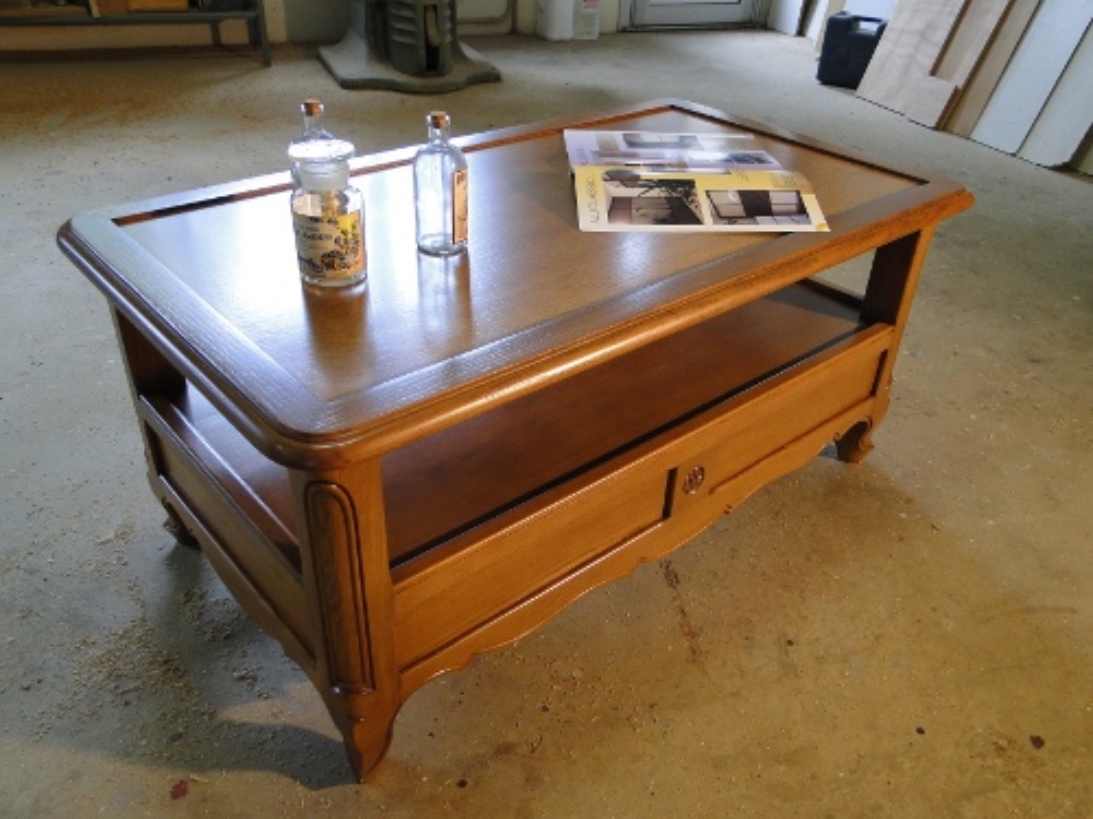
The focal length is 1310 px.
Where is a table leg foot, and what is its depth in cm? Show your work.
Position in the image: (366, 741)
Endpoints: (357, 780), (372, 717)
Apparent size = √((372 − 357)² + (780 − 717)²) = 65 px
True size ≈ 7.8 cm
Depth = focal length × true size ÷ apparent size = 1310 × 7.8 ÷ 65 = 157.2 cm
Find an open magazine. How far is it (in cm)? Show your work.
Position in the image: (687, 184)
Endpoints: (573, 171), (818, 202)
Apparent size = √((818 − 573)² + (202 − 171)²) = 247 px
True size ≈ 35.1 cm
Depth = focal length × true size ÷ apparent size = 1310 × 35.1 ÷ 247 = 186.2 cm
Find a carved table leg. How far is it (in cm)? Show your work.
Position in the image: (350, 606)
Endpoints: (337, 472), (368, 772)
Apparent size = √((368 − 337)² + (772 − 472)²) = 302 px
True size ≈ 33.1 cm
Depth = focal length × true size ÷ apparent size = 1310 × 33.1 ÷ 302 = 143.6 cm
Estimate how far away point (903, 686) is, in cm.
177.1
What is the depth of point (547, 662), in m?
1.786
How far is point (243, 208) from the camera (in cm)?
175.8
